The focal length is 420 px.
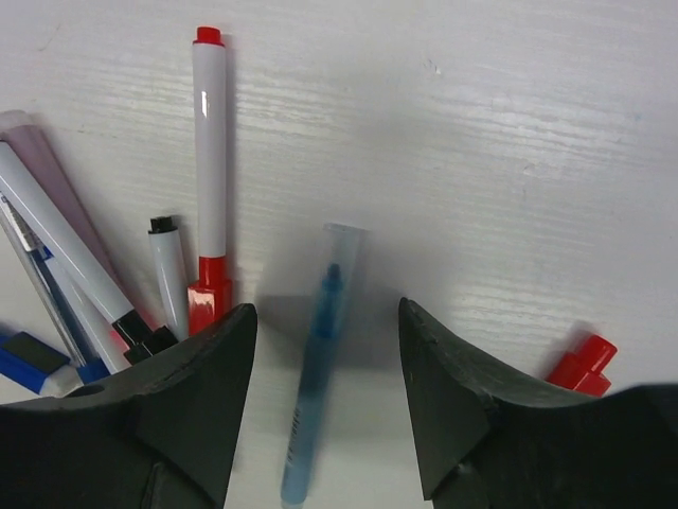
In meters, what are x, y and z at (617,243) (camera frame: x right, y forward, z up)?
(0.092, 0.137, 0.005)

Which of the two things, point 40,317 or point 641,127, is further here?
point 40,317

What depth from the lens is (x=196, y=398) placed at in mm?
90

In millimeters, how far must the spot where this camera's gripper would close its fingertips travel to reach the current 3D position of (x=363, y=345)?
20

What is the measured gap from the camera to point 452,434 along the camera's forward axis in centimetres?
7.9

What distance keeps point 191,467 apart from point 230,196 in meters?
0.09

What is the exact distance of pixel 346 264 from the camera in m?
0.15

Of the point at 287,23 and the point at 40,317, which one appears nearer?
the point at 287,23

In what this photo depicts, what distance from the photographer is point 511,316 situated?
14.7 cm

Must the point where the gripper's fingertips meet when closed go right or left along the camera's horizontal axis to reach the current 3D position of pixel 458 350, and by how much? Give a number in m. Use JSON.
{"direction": "right", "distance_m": 0.032}

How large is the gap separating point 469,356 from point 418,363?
0.87 inches

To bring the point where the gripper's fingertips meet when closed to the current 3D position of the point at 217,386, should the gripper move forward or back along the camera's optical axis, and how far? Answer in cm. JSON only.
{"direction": "back", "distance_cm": 4.5}

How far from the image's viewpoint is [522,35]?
0.403ft

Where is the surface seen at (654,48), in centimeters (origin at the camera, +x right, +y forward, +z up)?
(9.2, 12.1, 6.1)

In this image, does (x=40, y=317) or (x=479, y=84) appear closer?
(x=479, y=84)

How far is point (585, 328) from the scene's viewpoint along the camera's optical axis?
0.15 m

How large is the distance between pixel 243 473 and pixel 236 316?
0.09 meters

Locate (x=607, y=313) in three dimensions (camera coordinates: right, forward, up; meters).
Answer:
(0.093, 0.144, -0.019)

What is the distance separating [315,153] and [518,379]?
0.09 metres

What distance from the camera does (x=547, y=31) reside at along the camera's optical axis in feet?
0.40

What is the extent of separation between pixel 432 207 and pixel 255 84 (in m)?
0.07

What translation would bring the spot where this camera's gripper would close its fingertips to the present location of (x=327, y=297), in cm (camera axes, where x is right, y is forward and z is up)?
(0.1, 0.1, 0.5)

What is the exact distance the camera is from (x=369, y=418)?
0.536 feet

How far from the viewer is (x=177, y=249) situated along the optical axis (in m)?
0.14

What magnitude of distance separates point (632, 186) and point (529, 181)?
0.03 metres
